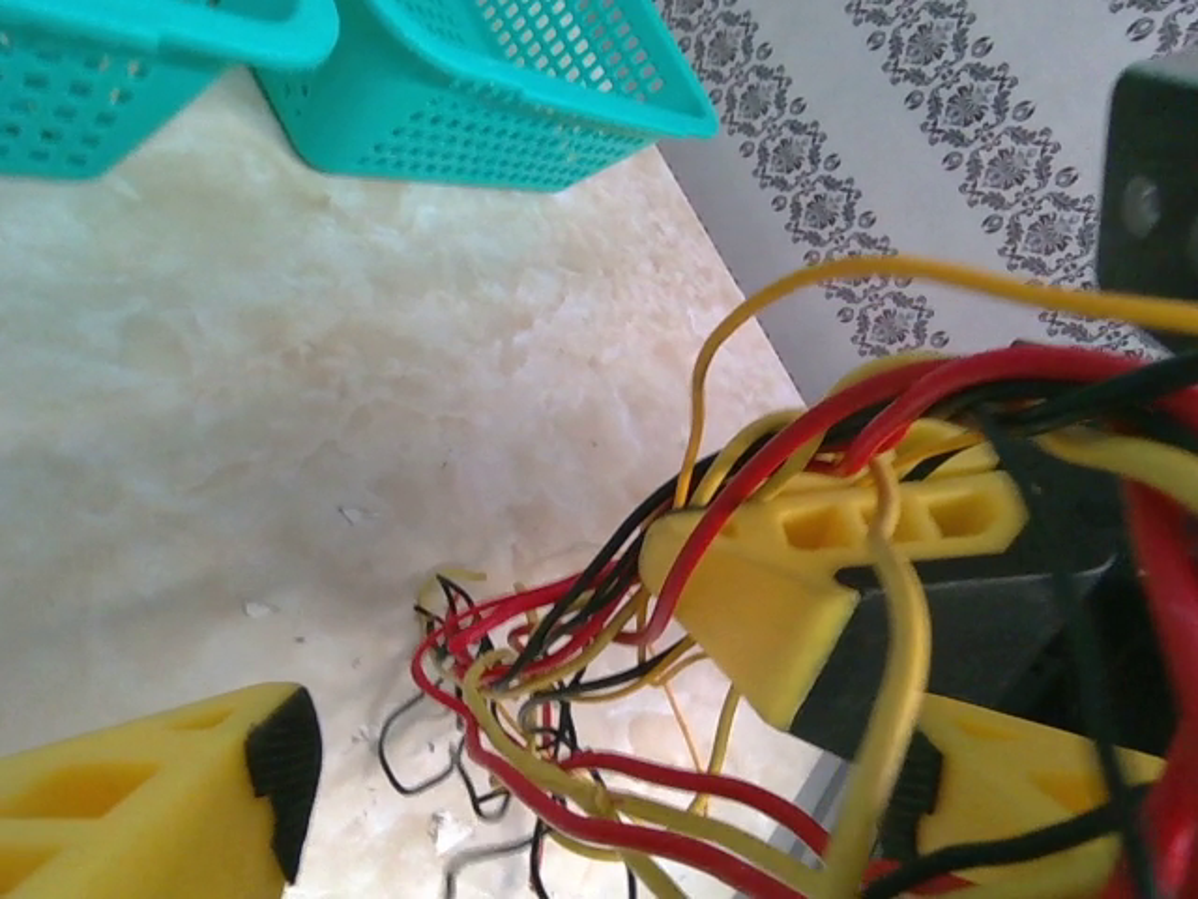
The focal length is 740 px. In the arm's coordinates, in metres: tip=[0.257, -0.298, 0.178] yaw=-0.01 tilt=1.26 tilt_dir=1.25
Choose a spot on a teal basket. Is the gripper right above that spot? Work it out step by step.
Teal basket: pixel (526, 94)
Where the gripper would land: (157, 877)
Offset right in the image: about 0.008 m
Offset up in the image: about 0.260 m
Image right, in the arm's axes = (cos(yaw), sin(yaw)) = (cos(-0.01), sin(-0.01)) = (1.000, -0.010)
Image up, in the arm's axes = (-sin(yaw), cos(yaw)) = (0.010, 1.000)
Move = offset right * image right + offset up * image up = 0.008 * (1.000, -0.010) + 0.260 * (0.010, 1.000) = (0.011, 0.260) m
Goal = tip + move = (0.257, -0.298) + (0.011, 0.260) = (0.268, -0.038) m
Length of the move = sqrt(0.011^2 + 0.260^2) = 0.260 m
Lined up (within 0.02 m)? 0.260 >= 0.02, so no
